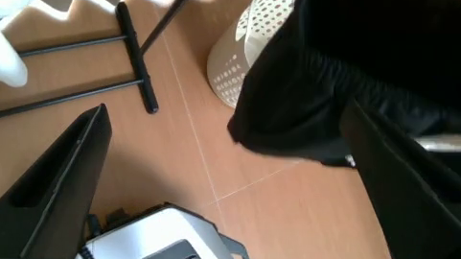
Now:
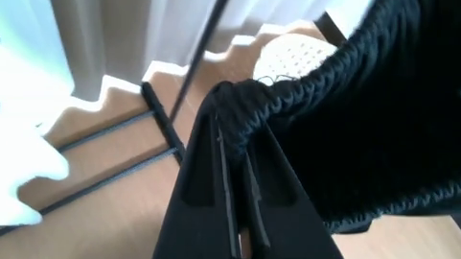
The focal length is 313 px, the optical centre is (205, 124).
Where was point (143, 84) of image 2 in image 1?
[119, 5]
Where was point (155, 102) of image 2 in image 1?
[129, 27]
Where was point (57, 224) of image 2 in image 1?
[1, 131]
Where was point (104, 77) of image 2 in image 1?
out of view
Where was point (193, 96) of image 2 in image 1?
[171, 33]
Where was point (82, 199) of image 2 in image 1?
[35, 111]
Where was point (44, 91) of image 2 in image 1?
out of view
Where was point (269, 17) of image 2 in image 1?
out of view
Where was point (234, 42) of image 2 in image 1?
out of view
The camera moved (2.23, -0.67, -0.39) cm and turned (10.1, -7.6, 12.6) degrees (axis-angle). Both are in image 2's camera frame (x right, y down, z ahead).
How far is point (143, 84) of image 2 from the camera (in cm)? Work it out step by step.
Same point in image 1: (119, 5)
Lens distortion: small
Without the rotation = (119, 5) rotated by (-10.1, 7.6, -12.6) degrees = (149, 82)
Parallax in x = 149 − 143 = 6 px, too small to triangulate
Depth by eye ≈ 117.3 cm
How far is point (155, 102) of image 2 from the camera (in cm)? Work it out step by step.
Same point in image 1: (129, 27)
Lens distortion: small
Without the rotation = (129, 27) rotated by (-10.1, 7.6, -12.6) degrees = (161, 99)
Parallax in x = 161 − 155 = 6 px, too small to triangulate
Depth by eye ≈ 115.6 cm
